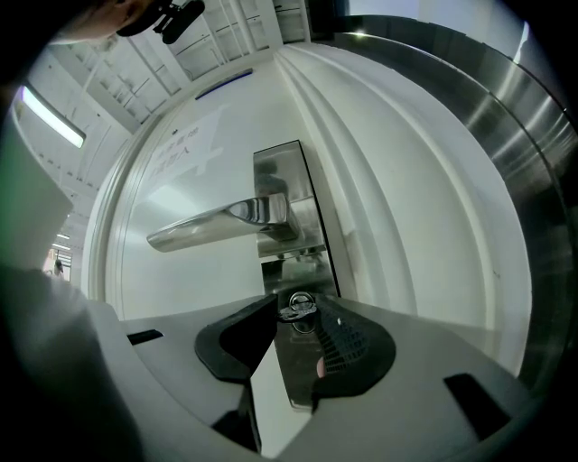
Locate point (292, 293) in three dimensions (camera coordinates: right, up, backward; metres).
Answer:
(0.001, -0.058, -0.113)

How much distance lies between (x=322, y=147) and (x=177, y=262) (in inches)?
9.98

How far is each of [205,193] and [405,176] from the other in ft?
0.837

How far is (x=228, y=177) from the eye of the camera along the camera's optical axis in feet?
0.627

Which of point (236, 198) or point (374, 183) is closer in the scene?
point (374, 183)

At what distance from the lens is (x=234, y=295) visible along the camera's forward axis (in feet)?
0.449

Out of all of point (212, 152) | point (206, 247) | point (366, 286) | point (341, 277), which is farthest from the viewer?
point (212, 152)

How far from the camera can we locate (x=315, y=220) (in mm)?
130

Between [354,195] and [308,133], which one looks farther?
[308,133]

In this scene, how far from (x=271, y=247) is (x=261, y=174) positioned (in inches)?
3.91

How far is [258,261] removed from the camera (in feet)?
0.469

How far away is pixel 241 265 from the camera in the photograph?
145 millimetres

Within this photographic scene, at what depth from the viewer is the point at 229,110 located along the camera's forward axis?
275mm

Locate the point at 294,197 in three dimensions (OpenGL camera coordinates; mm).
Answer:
(4, 34, -145)

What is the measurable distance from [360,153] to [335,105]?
0.104 m

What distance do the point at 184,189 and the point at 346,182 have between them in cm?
26.5

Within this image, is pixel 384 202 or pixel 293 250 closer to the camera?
pixel 384 202

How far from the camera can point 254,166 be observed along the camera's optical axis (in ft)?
0.586

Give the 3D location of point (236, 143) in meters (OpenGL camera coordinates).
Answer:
(-0.100, 0.156, -0.216)

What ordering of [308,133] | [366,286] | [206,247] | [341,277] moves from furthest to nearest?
[308,133] → [206,247] → [341,277] → [366,286]

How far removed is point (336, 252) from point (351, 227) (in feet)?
0.090

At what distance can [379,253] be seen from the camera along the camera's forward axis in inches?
3.57

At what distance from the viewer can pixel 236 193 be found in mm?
178
